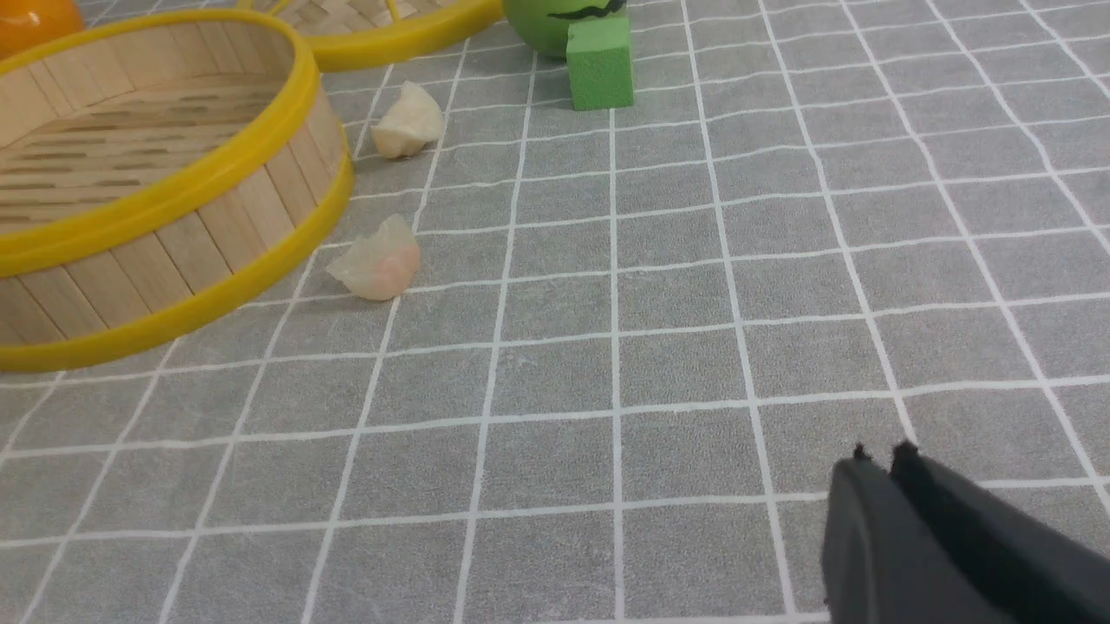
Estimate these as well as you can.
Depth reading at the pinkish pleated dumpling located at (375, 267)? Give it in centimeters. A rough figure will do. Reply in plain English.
35 cm.
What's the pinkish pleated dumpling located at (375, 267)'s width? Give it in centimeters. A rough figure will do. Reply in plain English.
The pinkish pleated dumpling located at (375, 267): about 4 cm.
